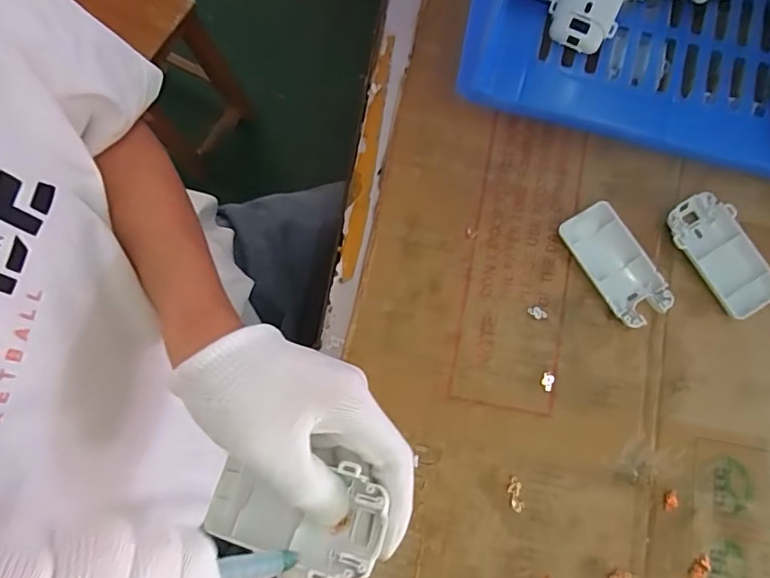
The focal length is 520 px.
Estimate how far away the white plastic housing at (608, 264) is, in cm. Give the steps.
Edges: (588, 207), (664, 313)
True size ≈ 10.2 cm
Apparent size = sqrt((664 - 588)^2 + (313 - 207)^2) = 130 px
Distance = focal length * true size / apparent size = 520 * 10.2 / 130 = 40.8 cm
